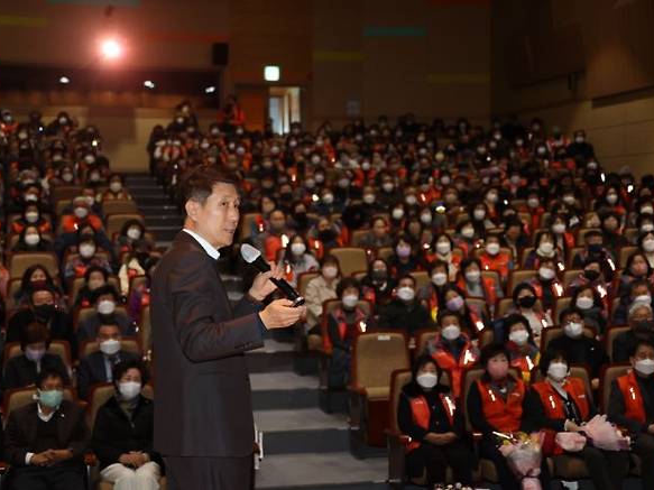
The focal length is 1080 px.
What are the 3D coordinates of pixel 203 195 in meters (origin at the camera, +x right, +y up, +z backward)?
(-0.30, 0.12, -2.61)

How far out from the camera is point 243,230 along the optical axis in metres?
11.1

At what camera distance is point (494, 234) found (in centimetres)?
1045

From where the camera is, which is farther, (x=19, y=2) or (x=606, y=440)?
(x=19, y=2)

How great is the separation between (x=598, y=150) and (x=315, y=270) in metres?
8.73

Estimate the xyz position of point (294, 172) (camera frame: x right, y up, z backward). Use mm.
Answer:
(-448, 1004, -14910)

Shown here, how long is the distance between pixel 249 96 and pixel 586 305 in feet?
43.3

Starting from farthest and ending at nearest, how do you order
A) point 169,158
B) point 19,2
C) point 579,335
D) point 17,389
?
point 19,2 → point 169,158 → point 579,335 → point 17,389

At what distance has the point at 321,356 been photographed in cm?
779

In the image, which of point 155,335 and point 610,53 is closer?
point 155,335

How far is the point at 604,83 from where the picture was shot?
16417 mm

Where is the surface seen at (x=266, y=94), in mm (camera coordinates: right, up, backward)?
(-1158, 2874, -20708)

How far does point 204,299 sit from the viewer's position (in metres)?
2.49

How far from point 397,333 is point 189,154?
822 cm

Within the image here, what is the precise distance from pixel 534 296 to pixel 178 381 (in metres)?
6.09

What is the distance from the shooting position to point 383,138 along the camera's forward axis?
1787 centimetres

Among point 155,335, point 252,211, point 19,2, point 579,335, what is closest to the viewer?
point 155,335

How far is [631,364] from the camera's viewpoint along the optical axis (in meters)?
7.16

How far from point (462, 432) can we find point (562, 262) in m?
4.23

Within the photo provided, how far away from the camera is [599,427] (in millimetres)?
6411

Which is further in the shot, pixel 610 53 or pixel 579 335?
pixel 610 53

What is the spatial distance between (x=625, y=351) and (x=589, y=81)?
10058 mm

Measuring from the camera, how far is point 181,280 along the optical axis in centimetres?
249
